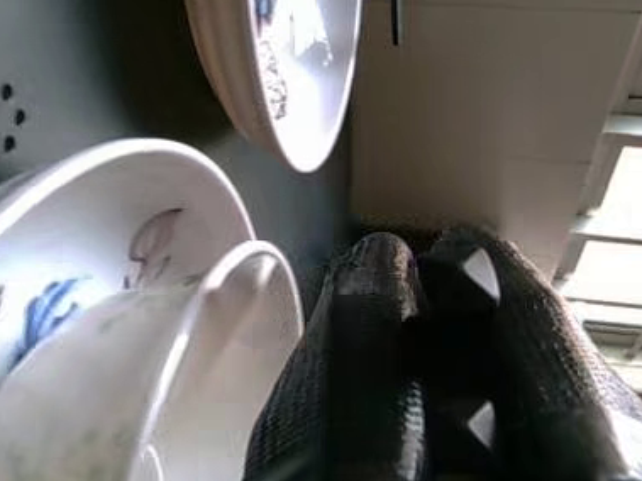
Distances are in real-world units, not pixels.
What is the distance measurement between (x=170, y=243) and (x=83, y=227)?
1.24 inches

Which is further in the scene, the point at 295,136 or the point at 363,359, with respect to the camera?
the point at 295,136

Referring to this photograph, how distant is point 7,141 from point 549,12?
1.639 ft

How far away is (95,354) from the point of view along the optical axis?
13.4 cm

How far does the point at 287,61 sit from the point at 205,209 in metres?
0.140

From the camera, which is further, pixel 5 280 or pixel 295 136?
pixel 295 136

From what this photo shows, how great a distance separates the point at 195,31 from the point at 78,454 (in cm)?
11.8

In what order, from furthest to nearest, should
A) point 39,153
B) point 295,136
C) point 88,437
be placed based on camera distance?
point 295,136 → point 39,153 → point 88,437

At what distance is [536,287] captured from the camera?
0.238ft

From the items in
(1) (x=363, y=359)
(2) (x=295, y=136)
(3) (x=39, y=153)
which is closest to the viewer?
(1) (x=363, y=359)

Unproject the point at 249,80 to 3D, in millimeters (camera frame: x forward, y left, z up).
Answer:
(195, 20, 46)

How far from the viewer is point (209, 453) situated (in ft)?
0.669

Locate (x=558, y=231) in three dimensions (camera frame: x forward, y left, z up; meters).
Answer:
(0.825, -0.293, 0.012)

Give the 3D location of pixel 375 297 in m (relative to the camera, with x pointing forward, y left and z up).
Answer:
(0.073, -0.006, -0.006)

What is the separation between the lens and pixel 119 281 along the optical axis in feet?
0.574

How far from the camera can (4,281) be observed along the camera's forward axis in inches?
5.32

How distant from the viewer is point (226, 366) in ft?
0.664

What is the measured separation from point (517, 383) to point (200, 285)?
0.300ft

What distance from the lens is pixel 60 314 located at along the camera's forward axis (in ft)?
0.514

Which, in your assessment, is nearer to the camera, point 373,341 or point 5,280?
point 373,341

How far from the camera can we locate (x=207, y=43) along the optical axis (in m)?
0.190

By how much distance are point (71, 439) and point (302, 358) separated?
0.069 metres

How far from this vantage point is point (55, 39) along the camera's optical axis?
6.00 inches
